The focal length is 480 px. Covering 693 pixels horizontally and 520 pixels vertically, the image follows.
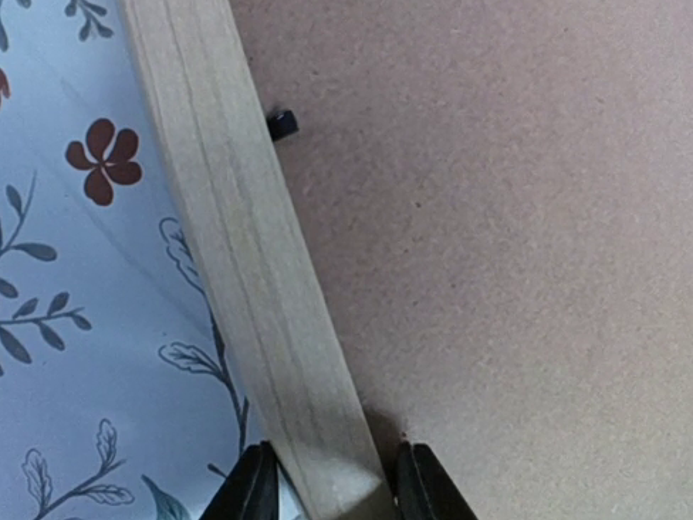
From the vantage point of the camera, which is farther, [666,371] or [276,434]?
[666,371]

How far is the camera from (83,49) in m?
0.086

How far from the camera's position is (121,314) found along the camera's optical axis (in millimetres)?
94

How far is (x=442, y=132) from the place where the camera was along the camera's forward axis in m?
0.111

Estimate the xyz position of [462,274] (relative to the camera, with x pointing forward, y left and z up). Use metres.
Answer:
(0.114, -0.028, -0.004)

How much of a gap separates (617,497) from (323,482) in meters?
0.118

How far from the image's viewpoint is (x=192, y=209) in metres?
0.088

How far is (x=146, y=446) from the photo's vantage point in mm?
97

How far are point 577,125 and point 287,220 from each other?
0.088 m

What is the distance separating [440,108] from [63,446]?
118 millimetres

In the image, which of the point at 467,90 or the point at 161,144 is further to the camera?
the point at 467,90

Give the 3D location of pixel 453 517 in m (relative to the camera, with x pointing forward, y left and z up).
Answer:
(0.068, -0.017, -0.041)

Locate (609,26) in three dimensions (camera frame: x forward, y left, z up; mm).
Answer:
(127, -85, 73)

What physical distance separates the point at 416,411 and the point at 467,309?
1.10 inches

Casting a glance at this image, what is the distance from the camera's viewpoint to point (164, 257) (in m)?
0.097

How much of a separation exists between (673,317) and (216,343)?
14.8cm

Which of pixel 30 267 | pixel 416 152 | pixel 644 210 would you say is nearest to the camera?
pixel 30 267

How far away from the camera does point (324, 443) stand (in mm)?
98

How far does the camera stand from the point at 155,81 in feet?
0.280

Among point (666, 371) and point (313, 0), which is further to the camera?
point (666, 371)

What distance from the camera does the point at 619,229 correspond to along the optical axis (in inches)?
5.12

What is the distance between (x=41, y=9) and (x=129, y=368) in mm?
81

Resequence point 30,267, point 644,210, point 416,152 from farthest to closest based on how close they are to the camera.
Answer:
point 644,210 > point 416,152 > point 30,267
